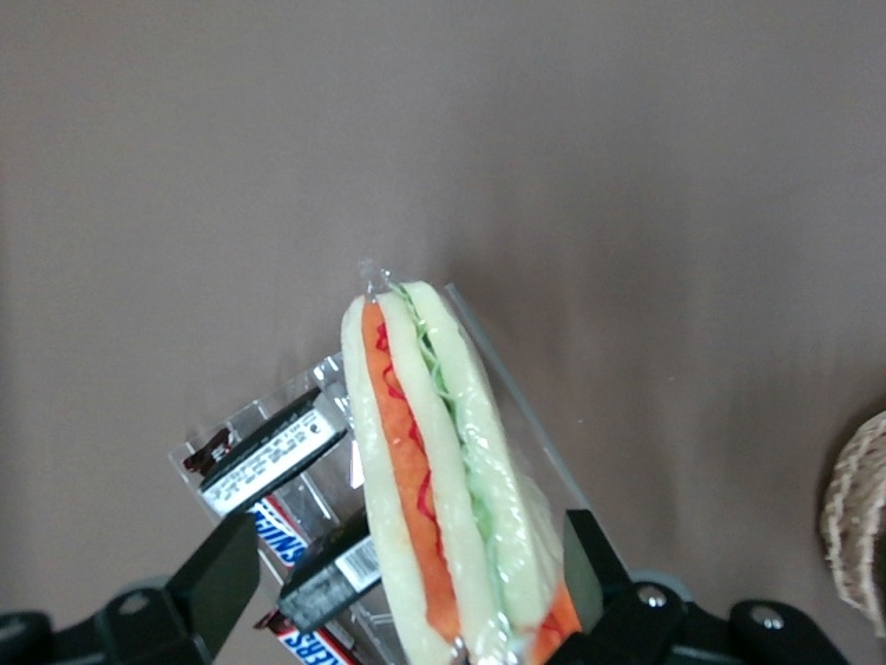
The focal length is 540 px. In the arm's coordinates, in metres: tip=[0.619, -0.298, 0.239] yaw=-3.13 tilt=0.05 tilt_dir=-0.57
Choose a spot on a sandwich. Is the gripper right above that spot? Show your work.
Sandwich: pixel (468, 550)
Going straight down, the gripper lands at: (424, 481)
Gap right in the picture ≈ 0.015 m
Gap up in the picture ≈ -0.015 m
Picture right, in the arm's axes = (cos(yaw), sin(yaw)) = (cos(-3.13), sin(-3.13)) = (-1.000, -0.012)
Picture up, in the arm's axes = (-sin(yaw), cos(yaw)) = (0.012, -1.000)
Move = gap right × picture right + gap up × picture up = 0.015 × (-1.000, -0.012) + (-0.015) × (0.012, -1.000) = (-0.015, 0.015) m
Goal = tip + move = (0.619, -0.298) + (-0.015, 0.015) = (0.604, -0.283) m
Length of the move = √((-0.015)² + 0.015²) = 0.021 m
Lined up (within 0.02 m)? 0.021 ≥ 0.02, so no
